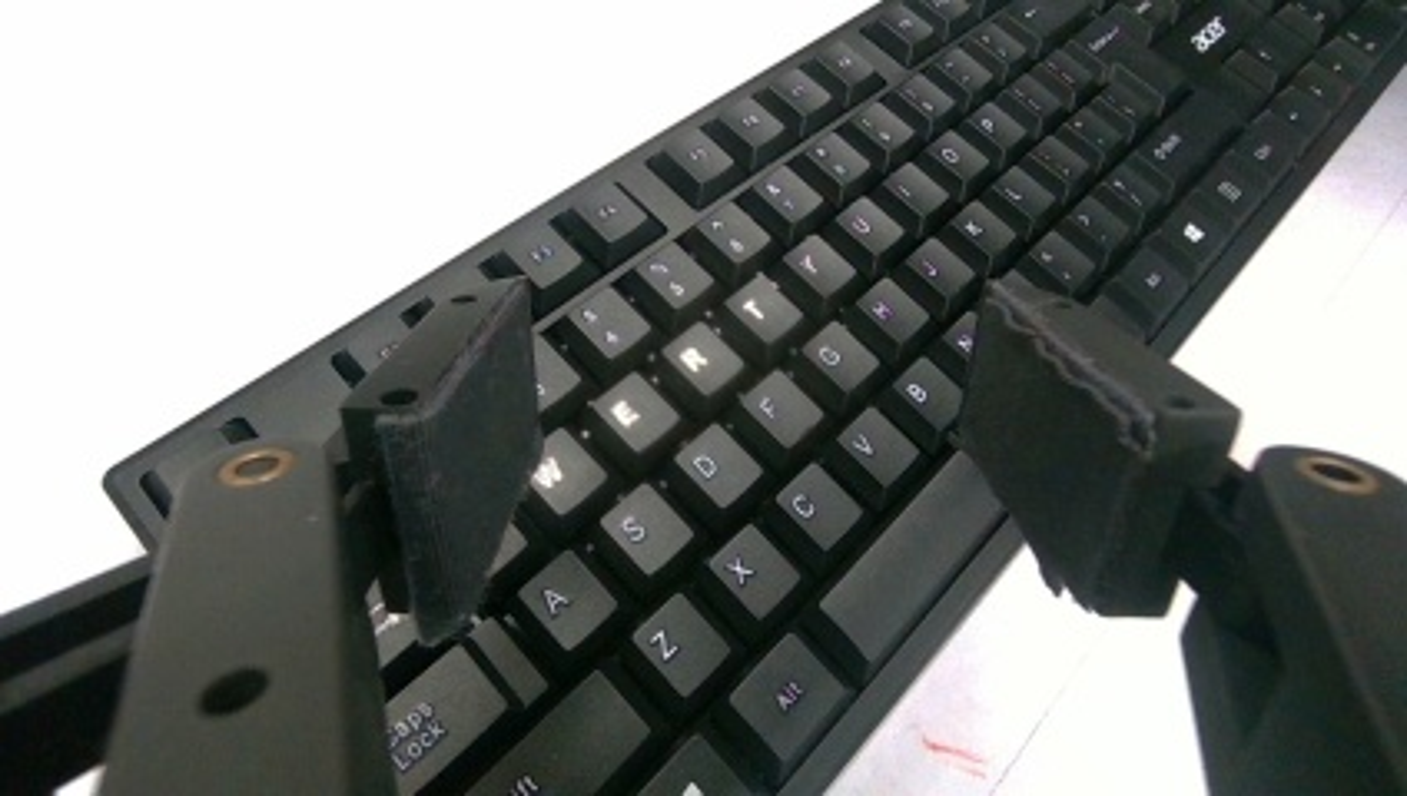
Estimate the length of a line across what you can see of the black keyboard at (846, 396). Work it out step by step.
True size ≈ 13.1 cm
Endpoints: (679, 124), (972, 602)
Size in pixels = sqrt((972 - 679)^2 + (602 - 124)^2) = 561 px
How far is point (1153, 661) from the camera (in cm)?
15.5
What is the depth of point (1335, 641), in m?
0.052
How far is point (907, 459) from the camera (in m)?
0.150
